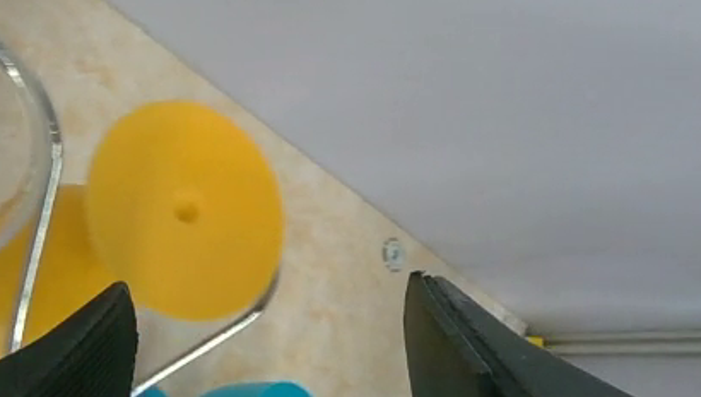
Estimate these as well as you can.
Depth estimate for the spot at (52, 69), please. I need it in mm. 578 mm
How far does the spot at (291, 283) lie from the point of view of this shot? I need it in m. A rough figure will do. 0.76 m
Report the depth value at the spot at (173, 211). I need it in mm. 236 mm
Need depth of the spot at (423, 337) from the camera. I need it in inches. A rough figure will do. 5 in
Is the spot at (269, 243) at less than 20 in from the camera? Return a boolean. true
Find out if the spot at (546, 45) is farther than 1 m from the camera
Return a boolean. false
